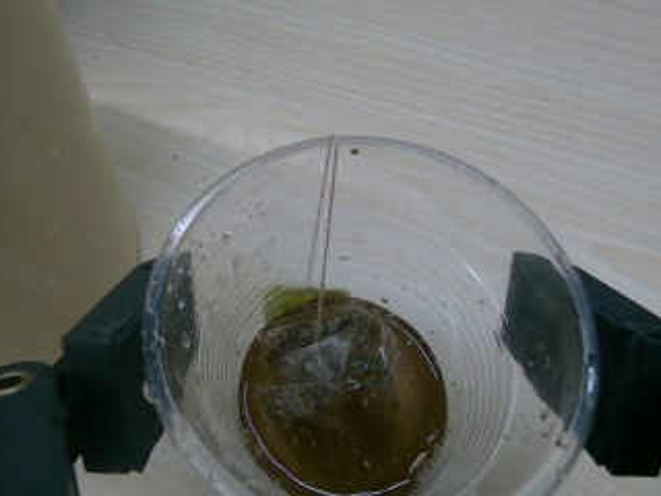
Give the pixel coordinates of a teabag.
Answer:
(327, 362)

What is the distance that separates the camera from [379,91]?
0.253 metres

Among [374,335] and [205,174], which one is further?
[205,174]

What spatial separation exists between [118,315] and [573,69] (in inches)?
11.62

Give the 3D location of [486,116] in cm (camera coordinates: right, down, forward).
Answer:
(8.4, -7.1, 24.5)

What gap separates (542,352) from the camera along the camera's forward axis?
0.076m

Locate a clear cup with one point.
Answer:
[368, 321]

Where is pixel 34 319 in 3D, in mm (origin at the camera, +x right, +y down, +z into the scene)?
(-91, 22, 132)

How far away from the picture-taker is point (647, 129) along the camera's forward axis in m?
0.245

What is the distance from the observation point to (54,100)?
122 mm

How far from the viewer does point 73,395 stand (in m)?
0.063

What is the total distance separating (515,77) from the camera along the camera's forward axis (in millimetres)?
266

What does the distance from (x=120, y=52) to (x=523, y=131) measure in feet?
0.772

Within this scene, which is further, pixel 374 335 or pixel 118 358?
pixel 374 335

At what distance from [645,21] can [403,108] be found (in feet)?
0.638

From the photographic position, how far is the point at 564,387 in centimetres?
6.9

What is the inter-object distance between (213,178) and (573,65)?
0.736 feet

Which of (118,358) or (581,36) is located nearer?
(118,358)

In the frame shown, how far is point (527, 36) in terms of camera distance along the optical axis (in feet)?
0.954
